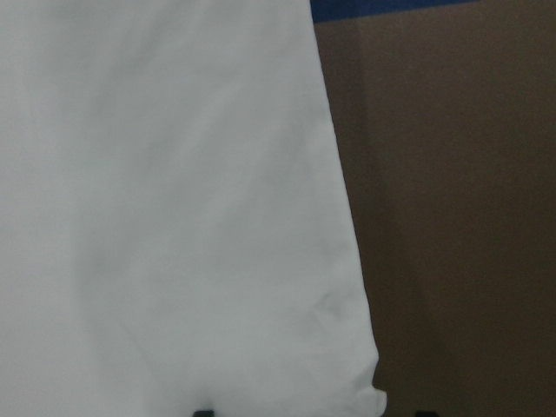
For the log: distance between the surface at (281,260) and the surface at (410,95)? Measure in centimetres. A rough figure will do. 8 cm
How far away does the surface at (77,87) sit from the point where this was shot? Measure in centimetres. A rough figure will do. 18 cm
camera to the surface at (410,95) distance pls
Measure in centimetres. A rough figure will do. 16 cm
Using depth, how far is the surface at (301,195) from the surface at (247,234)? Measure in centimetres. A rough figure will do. 3 cm
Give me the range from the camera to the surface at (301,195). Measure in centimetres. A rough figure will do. 17 cm
